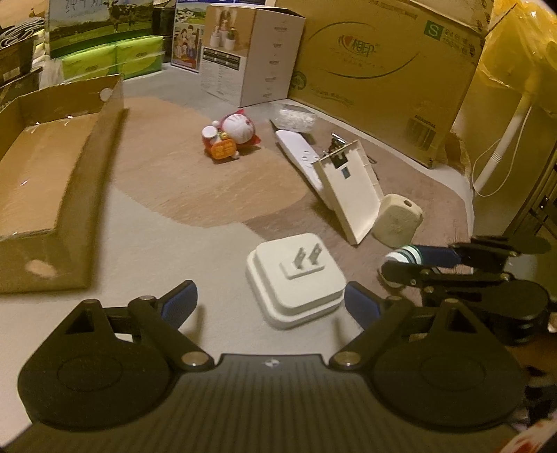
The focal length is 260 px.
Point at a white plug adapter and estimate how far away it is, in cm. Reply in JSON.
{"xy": [296, 279], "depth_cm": 17.1}
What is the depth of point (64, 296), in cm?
14.4
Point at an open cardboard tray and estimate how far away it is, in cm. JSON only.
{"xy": [52, 195], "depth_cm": 20.3}
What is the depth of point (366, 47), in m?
0.353
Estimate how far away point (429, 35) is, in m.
0.276
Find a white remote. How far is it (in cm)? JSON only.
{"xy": [299, 157], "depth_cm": 30.3}
